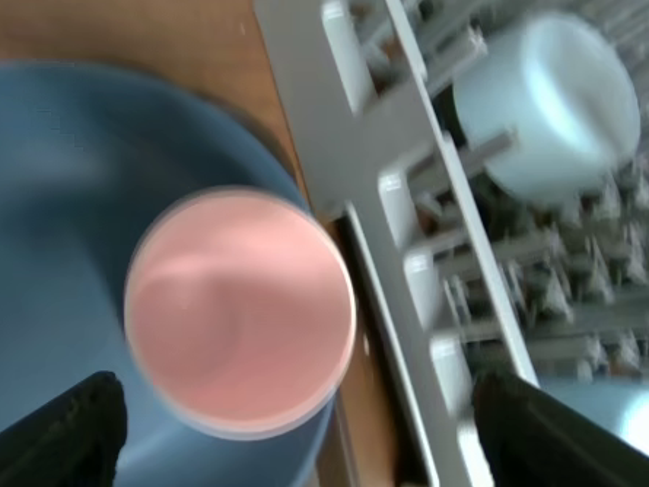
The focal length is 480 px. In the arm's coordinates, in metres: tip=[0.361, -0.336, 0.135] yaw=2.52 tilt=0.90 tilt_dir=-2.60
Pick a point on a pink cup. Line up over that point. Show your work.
Pink cup: at (239, 298)
Where the gripper would land: (212, 395)
Error right in the picture ≈ 0.008 m
Error up in the picture ≈ 0.030 m
Picture right, in the arm's axes = (cos(yaw), sin(yaw)) = (cos(2.52), sin(2.52)) = (-0.813, 0.582)
Picture up, in the arm's axes = (-sin(yaw), cos(yaw)) = (-0.582, -0.813)
Move = error right · picture right + error up · picture up = 0.008 · (-0.813, 0.582) + 0.030 · (-0.582, -0.813) = (-0.024, -0.020) m
New position = tip + move = (0.361, -0.336) + (-0.024, -0.020) = (0.337, -0.356) m
Distance to move = √((-0.024)² + (-0.020)²) = 0.031 m
Lined up already (within 0.02 m)? 0.031 ≥ 0.02, so no
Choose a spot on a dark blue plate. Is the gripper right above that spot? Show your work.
Dark blue plate: at (9, 168)
Where the gripper would land: (212, 395)
Error right in the picture ≈ -0.073 m
Error up in the picture ≈ 0.090 m
Picture right, in the arm's axes = (cos(yaw), sin(yaw)) = (cos(2.52), sin(2.52)) = (-0.813, 0.582)
Picture up, in the arm's axes = (-sin(yaw), cos(yaw)) = (-0.582, -0.813)
Move = error right · picture right + error up · picture up = -0.073 · (-0.813, 0.582) + 0.090 · (-0.582, -0.813) = (0.007, -0.116) m
New position = tip + move = (0.361, -0.336) + (0.007, -0.116) = (0.368, -0.452) m
Distance to move = √(0.007² + (-0.116)²) = 0.116 m
Lined up (within 0.02 m)? 0.116 ≥ 0.02, so no
